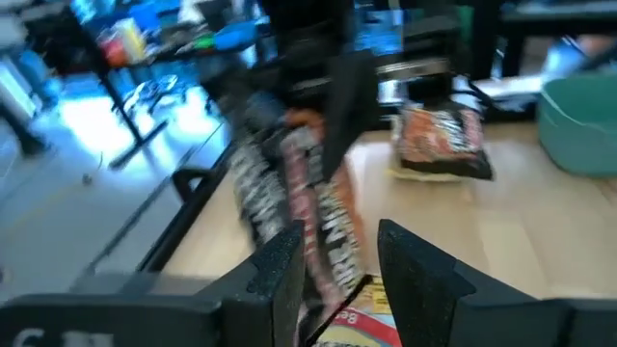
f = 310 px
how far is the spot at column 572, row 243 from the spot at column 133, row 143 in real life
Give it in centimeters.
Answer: 308.5 cm
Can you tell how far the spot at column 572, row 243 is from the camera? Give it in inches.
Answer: 12.7 in
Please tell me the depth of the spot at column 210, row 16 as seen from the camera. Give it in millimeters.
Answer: 1825 mm
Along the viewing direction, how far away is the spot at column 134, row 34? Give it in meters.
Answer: 1.825 m
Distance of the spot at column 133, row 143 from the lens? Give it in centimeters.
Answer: 276.1 cm
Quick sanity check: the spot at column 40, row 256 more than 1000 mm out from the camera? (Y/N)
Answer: Y
